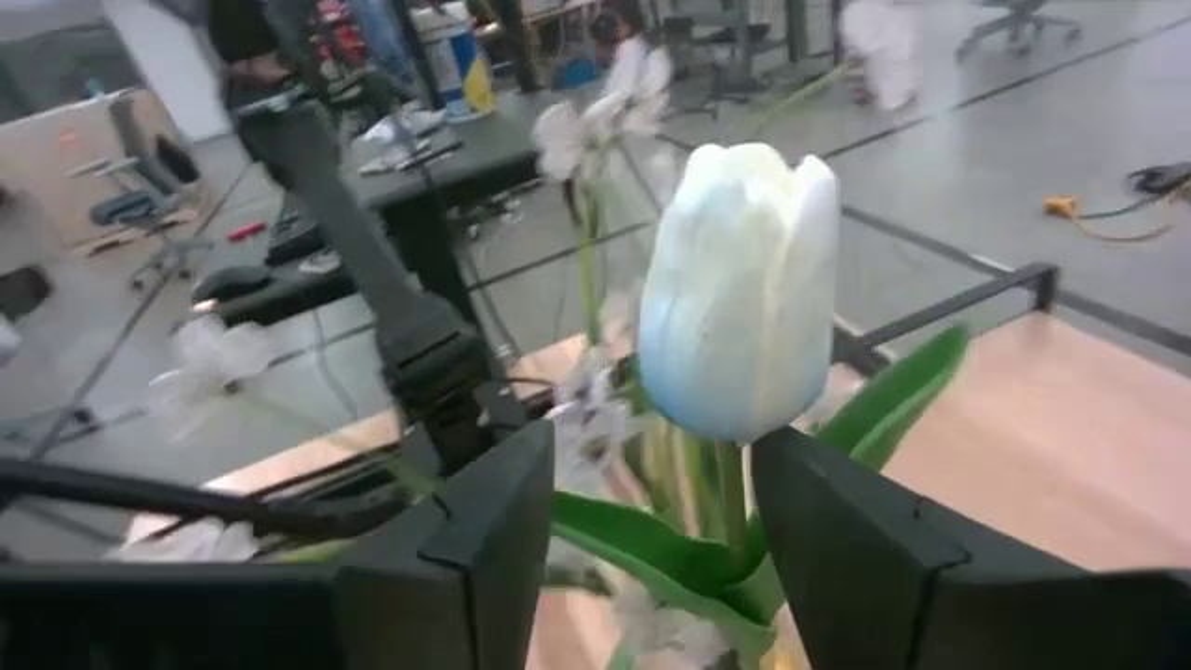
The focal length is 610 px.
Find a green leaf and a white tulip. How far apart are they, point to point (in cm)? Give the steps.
Green leaf: pixel (680, 566), depth ≈ 13.7 cm
White tulip: pixel (737, 298), depth ≈ 9.3 cm
Gap in the image plane ≈ 5.8 cm
Depth gap = 13.7 − 9.3 = 4.4 cm
Distance = √(gap in the image plane² + depth gap²) = √(5.8² + 4.4²) = 7.3 cm
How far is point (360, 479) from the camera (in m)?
0.578
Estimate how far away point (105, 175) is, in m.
4.036
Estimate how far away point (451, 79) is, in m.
1.185
